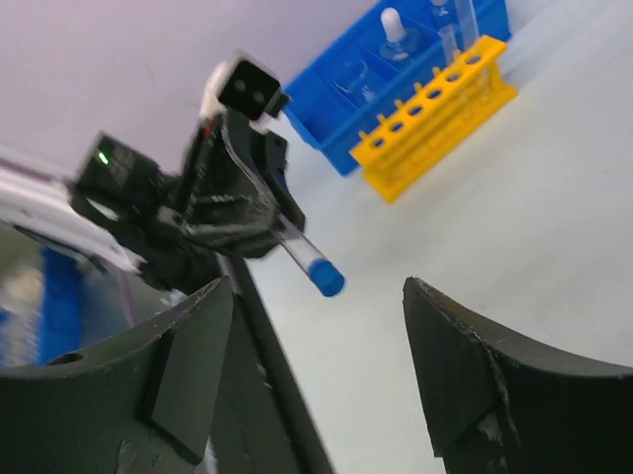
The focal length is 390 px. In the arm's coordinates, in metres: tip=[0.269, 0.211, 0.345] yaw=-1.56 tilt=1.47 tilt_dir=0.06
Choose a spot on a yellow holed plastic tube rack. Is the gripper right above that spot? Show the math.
Yellow holed plastic tube rack: pixel (447, 109)
Spot straight below the gripper: (473, 409)
Gap right in the image ≈ 0.055 m (measured in the arm's xy plane; from this camera angle, the point appears left of the landing spot)
Gap up in the image ≈ 0.357 m
Image right, in the arm's axes = (cos(yaw), sin(yaw)) = (cos(-1.56), sin(-1.56)) = (0.011, -1.000)
Image up, in the arm's axes = (-sin(yaw), cos(yaw)) = (1.000, 0.011)
Move = gap right · image right + gap up · image up = 0.055 · (0.011, -1.000) + 0.357 · (1.000, 0.011) = (0.358, -0.051) m
Target = tip + move = (0.269, 0.211) + (0.358, -0.051) = (0.627, 0.160) m
Distance to move = √(0.358² + (-0.051)²) = 0.362 m
Lined up (within 0.02 m)? 0.362 ≥ 0.02, so no
